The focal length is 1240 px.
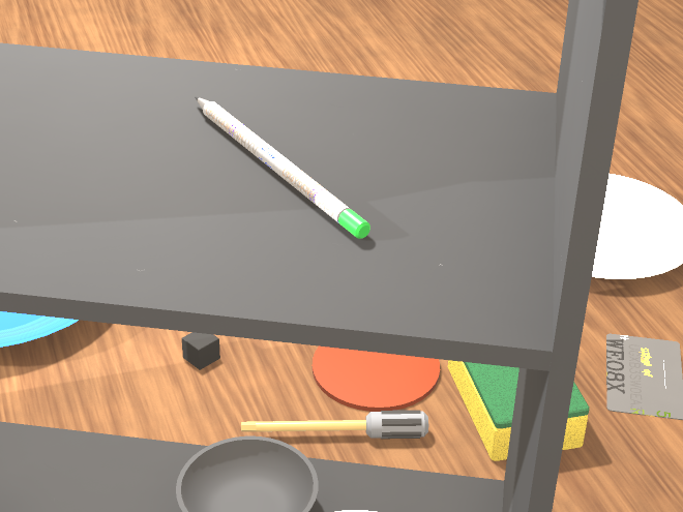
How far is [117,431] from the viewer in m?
0.828

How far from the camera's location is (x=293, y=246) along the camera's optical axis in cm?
50.9

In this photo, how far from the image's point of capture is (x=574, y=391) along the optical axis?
0.815 m

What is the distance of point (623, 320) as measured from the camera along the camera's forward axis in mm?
937

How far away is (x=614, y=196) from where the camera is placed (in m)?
1.064

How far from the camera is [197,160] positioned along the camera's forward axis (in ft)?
1.846

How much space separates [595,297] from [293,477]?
316 mm

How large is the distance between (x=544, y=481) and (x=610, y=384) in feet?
1.299

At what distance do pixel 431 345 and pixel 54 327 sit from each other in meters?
0.483

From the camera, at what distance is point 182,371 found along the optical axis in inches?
34.59

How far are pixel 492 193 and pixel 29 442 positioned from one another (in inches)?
15.81

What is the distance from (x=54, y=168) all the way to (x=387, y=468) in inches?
13.13

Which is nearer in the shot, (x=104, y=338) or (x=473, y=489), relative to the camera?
(x=473, y=489)

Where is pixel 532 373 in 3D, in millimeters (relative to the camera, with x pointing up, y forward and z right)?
(-55, 579, 90)

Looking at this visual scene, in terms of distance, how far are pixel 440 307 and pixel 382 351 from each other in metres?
0.029

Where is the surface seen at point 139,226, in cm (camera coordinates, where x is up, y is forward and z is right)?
(1.3, 51.9, -8.4)

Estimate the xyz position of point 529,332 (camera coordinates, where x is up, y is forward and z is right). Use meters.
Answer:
(-0.029, 0.466, 0.071)

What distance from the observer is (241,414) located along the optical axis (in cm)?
84.4

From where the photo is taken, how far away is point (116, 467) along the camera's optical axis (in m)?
0.788
